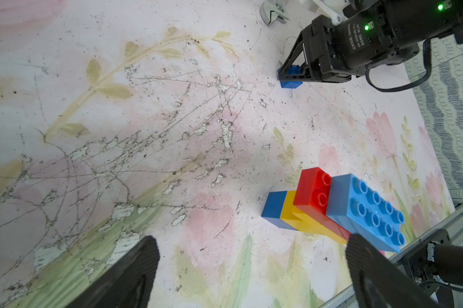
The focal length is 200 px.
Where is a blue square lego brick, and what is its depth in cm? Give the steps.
Position in the image: (358, 209)
Edge pixels: (330, 188), (404, 240)
Apparent span = √((404 − 330)² + (240 − 188)²) = 90 px
Physical span ≈ 6.7 cm
Distance = focal length × physical span ÷ apparent span = 200 × 6.7 ÷ 90 = 14.9 cm
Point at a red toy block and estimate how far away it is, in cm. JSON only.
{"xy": [312, 196], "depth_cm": 15.9}
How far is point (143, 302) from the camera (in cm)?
8.4
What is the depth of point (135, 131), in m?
0.211
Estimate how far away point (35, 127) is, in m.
0.174
